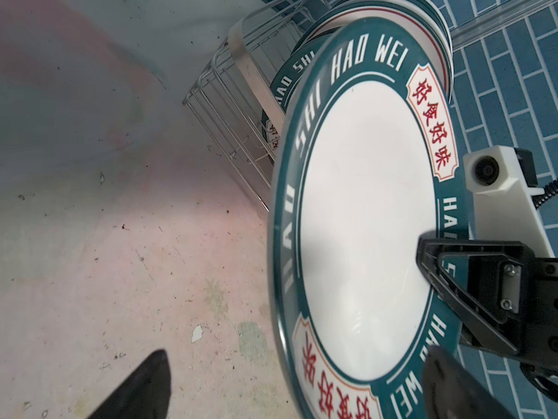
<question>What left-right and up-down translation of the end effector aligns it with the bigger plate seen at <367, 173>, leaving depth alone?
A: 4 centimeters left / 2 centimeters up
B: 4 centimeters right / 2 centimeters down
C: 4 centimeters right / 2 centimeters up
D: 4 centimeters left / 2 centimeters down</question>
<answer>C: 4 centimeters right / 2 centimeters up</answer>
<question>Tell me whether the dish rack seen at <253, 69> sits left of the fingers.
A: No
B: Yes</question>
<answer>B: Yes</answer>
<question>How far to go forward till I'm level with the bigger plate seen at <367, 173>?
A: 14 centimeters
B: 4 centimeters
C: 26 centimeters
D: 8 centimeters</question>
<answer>D: 8 centimeters</answer>
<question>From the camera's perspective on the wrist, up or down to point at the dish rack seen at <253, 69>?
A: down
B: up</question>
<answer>B: up</answer>
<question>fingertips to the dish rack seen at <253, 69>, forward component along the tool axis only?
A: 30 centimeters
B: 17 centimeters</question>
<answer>B: 17 centimeters</answer>
